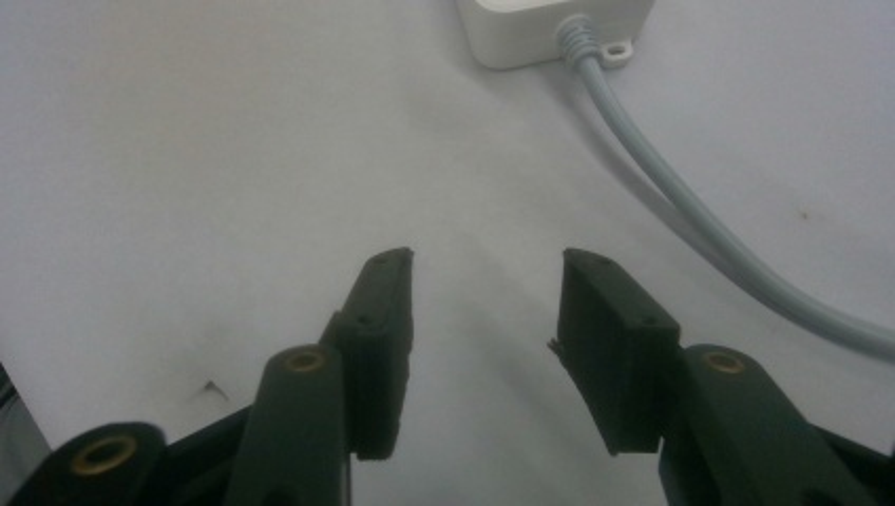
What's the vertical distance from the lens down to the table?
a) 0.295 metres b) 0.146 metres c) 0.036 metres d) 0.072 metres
b) 0.146 metres
